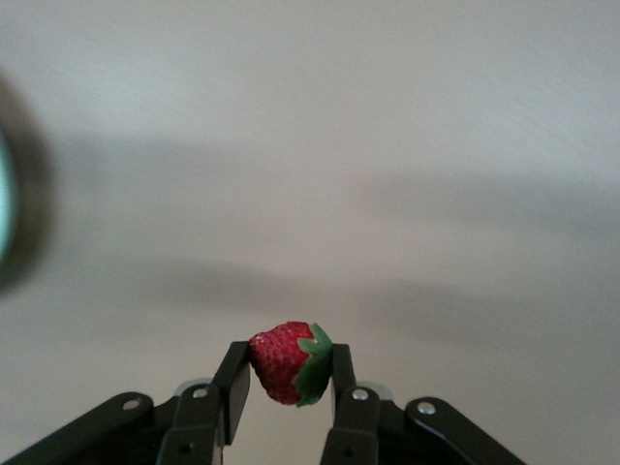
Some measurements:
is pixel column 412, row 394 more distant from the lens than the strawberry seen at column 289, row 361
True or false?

True.

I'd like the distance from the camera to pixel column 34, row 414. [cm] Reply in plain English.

The distance from the camera to pixel column 34, row 414 is 29.5 cm.

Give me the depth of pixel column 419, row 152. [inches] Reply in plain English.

From where the picture was taken, pixel column 419, row 152 is about 9.1 in away.

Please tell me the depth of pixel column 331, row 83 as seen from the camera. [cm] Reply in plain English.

The range from the camera to pixel column 331, row 83 is 22.6 cm.

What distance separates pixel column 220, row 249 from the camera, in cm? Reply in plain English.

Pixel column 220, row 249 is at a depth of 25.5 cm.

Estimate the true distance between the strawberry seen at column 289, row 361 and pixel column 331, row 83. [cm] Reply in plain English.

The segment joining the strawberry seen at column 289, row 361 and pixel column 331, row 83 has a length of 16.4 cm.

